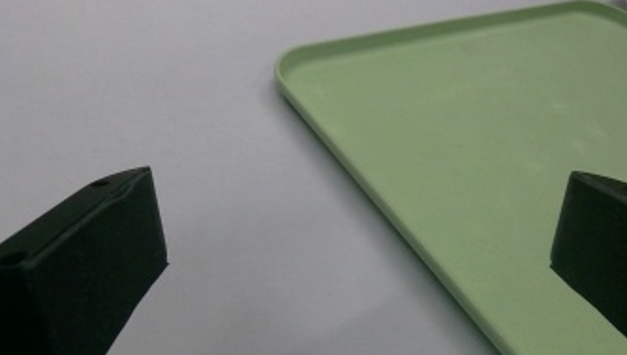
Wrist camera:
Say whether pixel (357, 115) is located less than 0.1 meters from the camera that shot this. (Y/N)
N

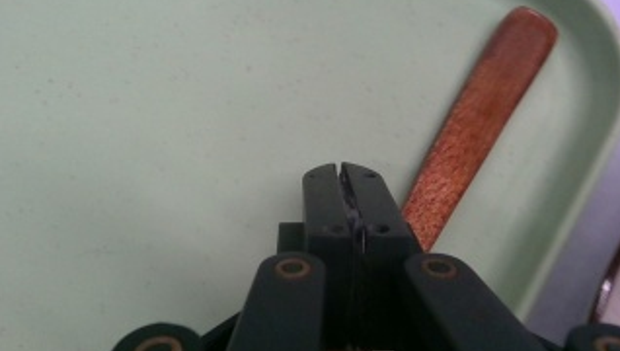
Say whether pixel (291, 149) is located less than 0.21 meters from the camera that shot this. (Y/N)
Y

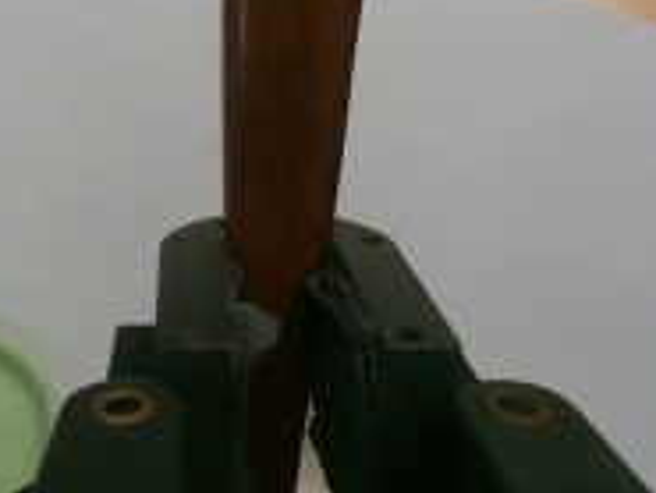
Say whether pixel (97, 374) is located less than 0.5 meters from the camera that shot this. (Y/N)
Y

